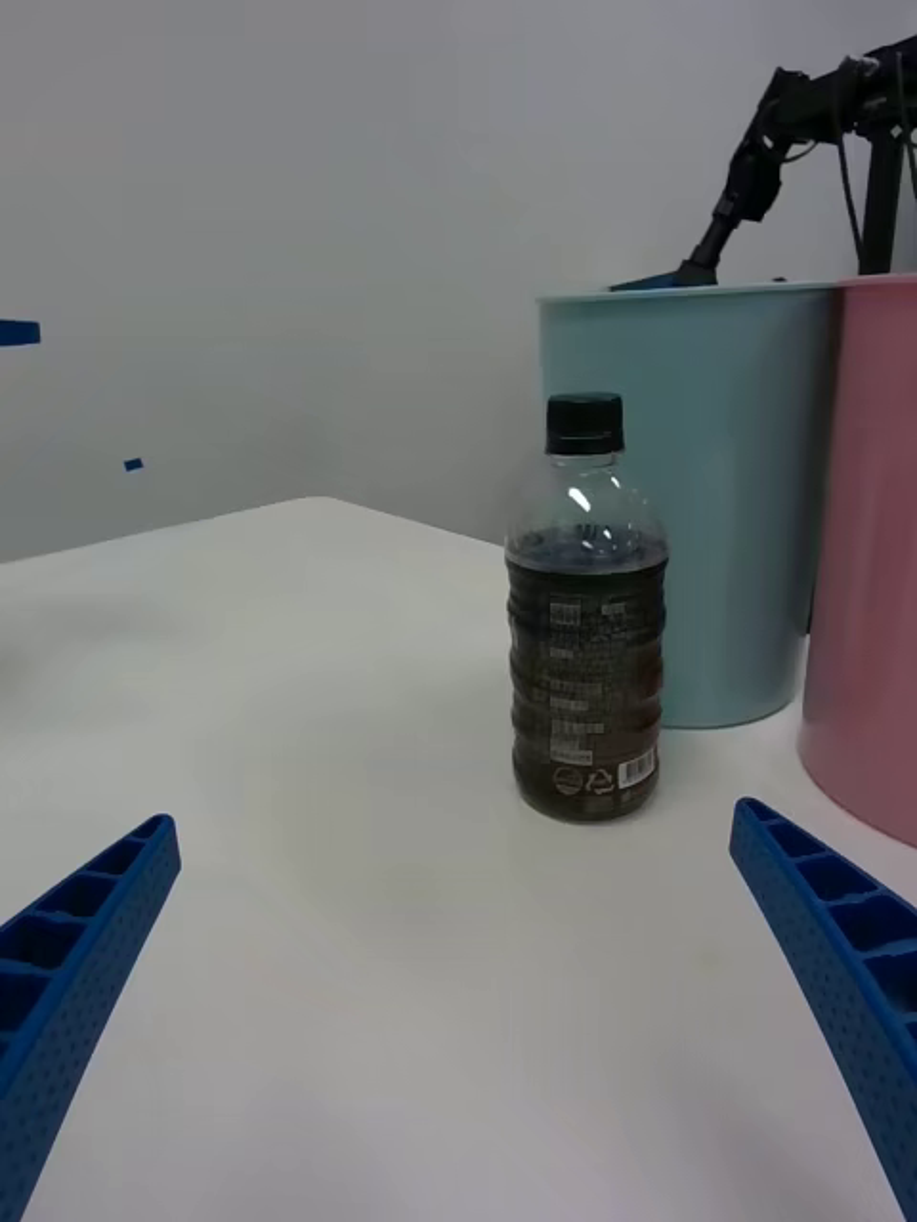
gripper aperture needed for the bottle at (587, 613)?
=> 64 mm
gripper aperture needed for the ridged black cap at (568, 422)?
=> 29 mm
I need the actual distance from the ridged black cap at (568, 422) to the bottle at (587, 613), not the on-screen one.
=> 75 mm
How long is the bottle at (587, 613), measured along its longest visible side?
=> 180 mm
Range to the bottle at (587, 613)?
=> 297 mm
